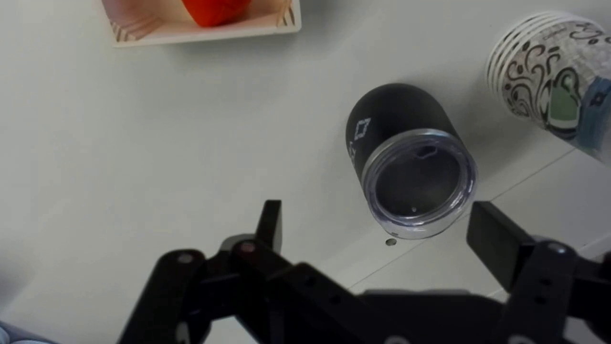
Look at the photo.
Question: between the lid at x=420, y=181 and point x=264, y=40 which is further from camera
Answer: point x=264, y=40

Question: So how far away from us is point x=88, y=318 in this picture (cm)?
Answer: 52.2cm

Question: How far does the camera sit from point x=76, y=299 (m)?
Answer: 0.495m

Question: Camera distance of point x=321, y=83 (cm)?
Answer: 32.8cm

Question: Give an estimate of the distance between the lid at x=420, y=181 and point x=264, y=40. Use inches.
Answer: 7.0in

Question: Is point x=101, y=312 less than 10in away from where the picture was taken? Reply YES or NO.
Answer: NO

